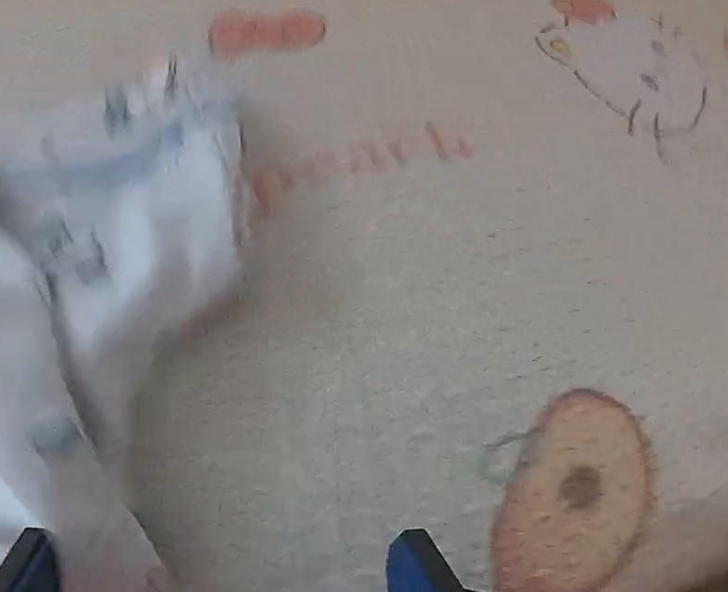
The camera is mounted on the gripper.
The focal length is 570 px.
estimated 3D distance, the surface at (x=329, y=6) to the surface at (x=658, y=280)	0.178 meters.
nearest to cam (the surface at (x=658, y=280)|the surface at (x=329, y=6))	The surface at (x=658, y=280).
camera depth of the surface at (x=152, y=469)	0.134 meters.
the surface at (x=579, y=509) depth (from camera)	0.135 meters.
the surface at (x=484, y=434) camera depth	0.143 meters.
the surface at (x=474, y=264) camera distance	0.169 meters.
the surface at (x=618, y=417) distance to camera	0.148 meters.
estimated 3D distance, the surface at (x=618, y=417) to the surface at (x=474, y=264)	0.061 meters.
